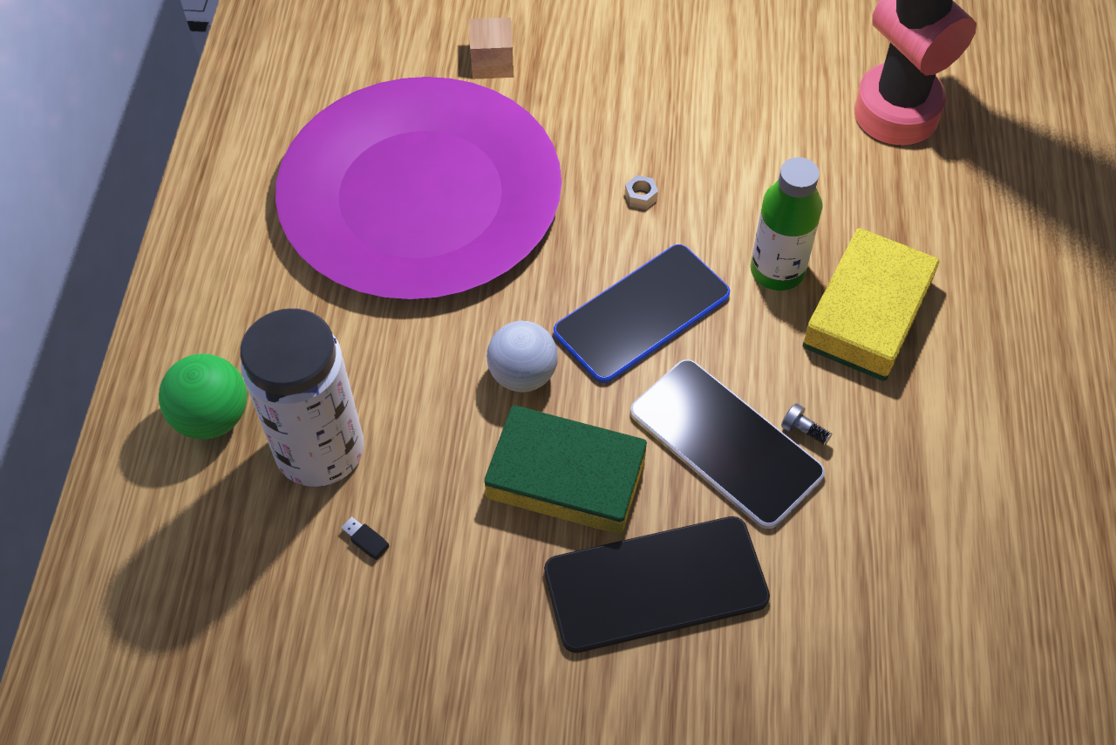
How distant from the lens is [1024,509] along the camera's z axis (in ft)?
3.393

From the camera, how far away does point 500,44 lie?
124.3 cm

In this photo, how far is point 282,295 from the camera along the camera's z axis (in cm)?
114.3

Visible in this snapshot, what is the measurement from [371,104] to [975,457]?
0.614 meters

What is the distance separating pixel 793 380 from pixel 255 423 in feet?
1.425

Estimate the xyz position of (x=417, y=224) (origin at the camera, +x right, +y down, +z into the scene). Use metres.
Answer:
(-0.123, -0.129, 1.177)

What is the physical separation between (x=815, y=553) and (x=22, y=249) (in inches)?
31.85

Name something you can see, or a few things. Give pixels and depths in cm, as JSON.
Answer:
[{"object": "sponge", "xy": [870, 304], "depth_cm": 109.4}]

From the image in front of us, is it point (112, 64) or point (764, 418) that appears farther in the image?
point (112, 64)

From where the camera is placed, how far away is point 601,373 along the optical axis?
3.578 ft

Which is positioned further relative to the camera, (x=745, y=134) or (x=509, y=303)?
(x=745, y=134)

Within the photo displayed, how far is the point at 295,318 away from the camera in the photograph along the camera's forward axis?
37.26 inches

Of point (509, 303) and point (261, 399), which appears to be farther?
point (509, 303)

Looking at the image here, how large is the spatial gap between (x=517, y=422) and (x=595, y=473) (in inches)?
2.93

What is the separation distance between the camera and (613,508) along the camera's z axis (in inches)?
39.54

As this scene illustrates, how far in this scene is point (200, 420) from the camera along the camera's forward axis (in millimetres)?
1024

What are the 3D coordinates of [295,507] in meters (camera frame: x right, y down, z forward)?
(-0.202, 0.104, 1.038)

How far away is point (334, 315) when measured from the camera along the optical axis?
1.132 metres
